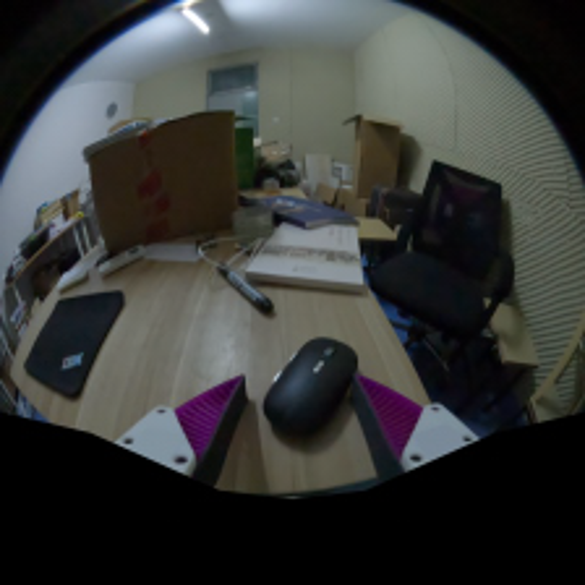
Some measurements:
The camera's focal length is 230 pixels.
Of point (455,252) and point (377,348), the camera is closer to point (377,348).
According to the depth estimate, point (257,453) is 15 cm from the camera.
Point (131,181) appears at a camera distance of 40 cm.
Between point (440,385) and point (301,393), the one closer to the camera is point (301,393).
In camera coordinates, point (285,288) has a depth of 33 cm.
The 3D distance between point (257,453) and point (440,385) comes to 118 cm.
